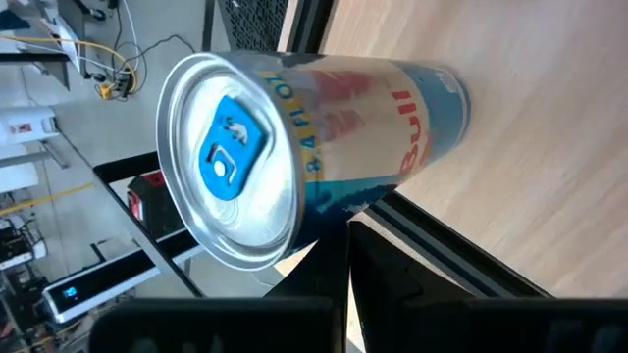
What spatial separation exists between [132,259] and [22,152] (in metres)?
3.500

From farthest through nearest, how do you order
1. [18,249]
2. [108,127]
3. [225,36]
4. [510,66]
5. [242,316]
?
[18,249] > [108,127] > [225,36] > [510,66] > [242,316]

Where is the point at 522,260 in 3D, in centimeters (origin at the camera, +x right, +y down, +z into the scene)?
(11.0, 4.3, 16.8)

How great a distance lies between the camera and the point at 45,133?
361.2cm

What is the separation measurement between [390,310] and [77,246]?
545.4cm

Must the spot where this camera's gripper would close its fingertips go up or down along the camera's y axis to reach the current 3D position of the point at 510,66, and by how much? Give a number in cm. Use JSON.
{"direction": "up", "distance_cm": 7.4}

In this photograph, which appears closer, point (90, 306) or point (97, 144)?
point (90, 306)

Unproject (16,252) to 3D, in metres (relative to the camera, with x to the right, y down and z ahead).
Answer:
(-4.130, 0.992, 4.322)

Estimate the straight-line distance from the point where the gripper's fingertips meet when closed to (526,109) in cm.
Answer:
11.2

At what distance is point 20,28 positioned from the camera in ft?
8.204

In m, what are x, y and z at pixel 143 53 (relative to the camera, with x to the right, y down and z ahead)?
(-1.207, -0.886, 2.197)

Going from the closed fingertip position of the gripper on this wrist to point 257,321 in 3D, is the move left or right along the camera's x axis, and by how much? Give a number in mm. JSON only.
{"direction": "left", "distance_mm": 17}

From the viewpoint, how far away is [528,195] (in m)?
0.157

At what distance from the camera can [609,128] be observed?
133mm

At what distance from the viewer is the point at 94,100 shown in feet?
9.406

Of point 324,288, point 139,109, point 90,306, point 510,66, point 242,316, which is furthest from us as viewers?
point 139,109

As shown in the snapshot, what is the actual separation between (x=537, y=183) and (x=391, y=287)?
131 mm

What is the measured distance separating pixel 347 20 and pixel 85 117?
3.750 m

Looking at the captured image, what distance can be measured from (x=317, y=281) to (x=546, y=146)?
0.141 meters

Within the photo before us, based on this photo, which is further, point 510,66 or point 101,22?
point 101,22

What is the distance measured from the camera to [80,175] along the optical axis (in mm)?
3497

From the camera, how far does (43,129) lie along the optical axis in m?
3.570

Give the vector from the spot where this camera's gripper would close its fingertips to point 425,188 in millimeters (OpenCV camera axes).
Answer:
(56, -14, 83)

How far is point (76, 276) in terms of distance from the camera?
1.450 metres

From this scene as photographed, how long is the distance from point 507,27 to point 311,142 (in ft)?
0.438

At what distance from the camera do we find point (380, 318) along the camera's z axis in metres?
0.068

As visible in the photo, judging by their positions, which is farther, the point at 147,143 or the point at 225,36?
the point at 147,143
